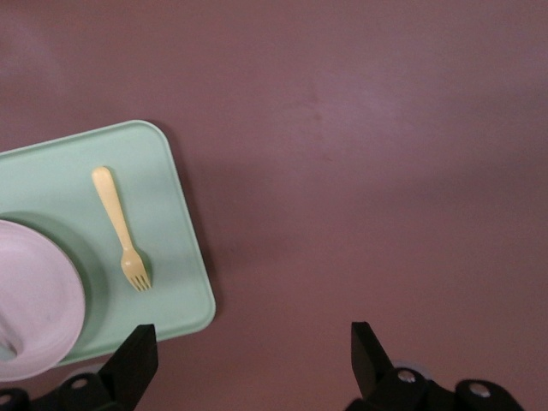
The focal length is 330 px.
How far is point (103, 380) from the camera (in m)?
0.11
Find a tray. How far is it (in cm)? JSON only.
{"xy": [172, 215], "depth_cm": 39.9}
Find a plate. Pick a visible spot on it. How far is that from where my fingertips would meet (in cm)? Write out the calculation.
Where the fingertips would meet: at (254, 327), depth ≈ 16.4 cm
Plate: at (34, 300), depth ≈ 40.3 cm
Forward = object depth - fingertip depth = 40.3 - 16.4 = 23.9 cm
Right of the fingertips ≈ -28.6 cm
Down from the fingertips ≈ 5.5 cm
Total distance = sqrt(forward^2 + right^2 + down^2) = sqrt(23.9^2 + (-28.6)^2 + 5.5^2) = 37.7 cm
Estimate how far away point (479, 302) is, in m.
0.44
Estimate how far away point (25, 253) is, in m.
0.39
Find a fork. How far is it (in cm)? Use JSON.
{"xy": [121, 226], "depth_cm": 39.5}
